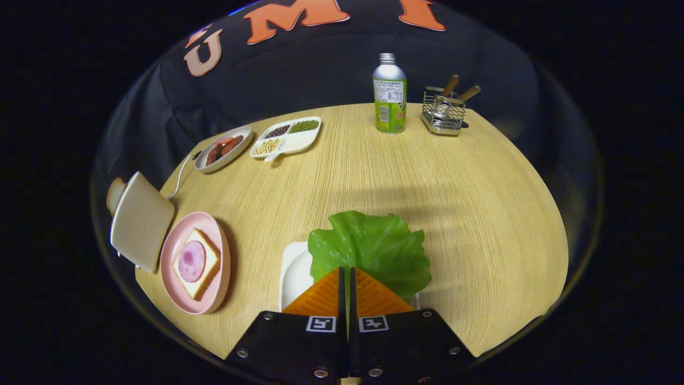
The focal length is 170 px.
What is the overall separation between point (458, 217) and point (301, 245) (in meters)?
0.197

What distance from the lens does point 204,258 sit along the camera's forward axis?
0.169 metres

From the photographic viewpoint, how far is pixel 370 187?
0.792 feet

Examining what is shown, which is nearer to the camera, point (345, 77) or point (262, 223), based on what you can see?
point (262, 223)

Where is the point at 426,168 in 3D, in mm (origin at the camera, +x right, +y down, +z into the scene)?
(125, -56, 249)

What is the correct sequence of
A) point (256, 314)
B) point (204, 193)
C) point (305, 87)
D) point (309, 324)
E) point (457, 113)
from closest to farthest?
1. point (309, 324)
2. point (256, 314)
3. point (457, 113)
4. point (204, 193)
5. point (305, 87)

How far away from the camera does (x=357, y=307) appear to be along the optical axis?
0.085 metres

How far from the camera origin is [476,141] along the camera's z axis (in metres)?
0.271

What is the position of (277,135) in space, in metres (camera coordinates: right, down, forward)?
(-0.163, -0.175, 0.368)

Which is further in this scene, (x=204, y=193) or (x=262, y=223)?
(x=204, y=193)

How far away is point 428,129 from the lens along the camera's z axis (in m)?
0.313

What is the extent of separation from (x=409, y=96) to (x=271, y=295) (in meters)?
0.675

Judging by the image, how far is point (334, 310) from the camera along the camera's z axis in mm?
81

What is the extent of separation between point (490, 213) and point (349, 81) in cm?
56.8

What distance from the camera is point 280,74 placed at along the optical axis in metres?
0.433

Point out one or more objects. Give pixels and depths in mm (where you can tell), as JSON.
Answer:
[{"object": "white tray", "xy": [293, 272], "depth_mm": 173}, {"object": "green-labelled bottle", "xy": [389, 95], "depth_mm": 246}, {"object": "wooden table", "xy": [481, 214], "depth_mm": 184}, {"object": "beige toaster", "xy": [139, 220]}, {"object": "pink plate", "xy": [176, 251]}, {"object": "green lettuce leaf", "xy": [372, 249]}]

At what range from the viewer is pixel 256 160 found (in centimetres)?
33.9

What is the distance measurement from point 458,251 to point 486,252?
4.3 cm
